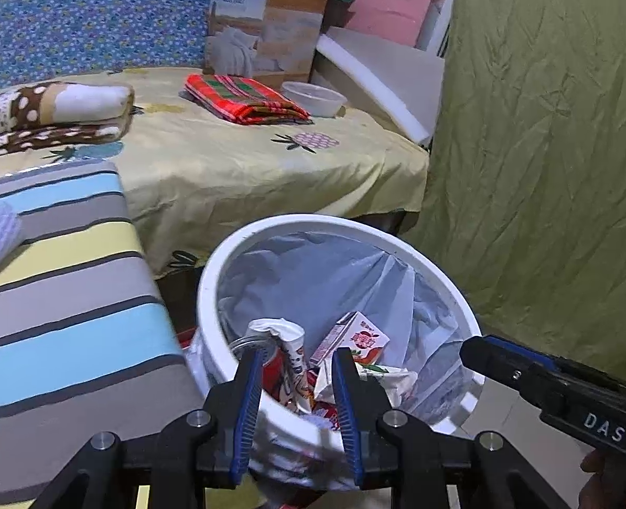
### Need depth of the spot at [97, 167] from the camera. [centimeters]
31.5 centimeters

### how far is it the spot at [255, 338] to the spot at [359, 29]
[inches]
52.7 inches

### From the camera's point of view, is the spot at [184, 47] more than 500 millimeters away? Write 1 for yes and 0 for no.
1

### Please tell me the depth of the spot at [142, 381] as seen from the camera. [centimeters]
15.6 centimeters

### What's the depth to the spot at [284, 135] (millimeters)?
758 millimeters

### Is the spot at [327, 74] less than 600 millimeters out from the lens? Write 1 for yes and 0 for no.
0

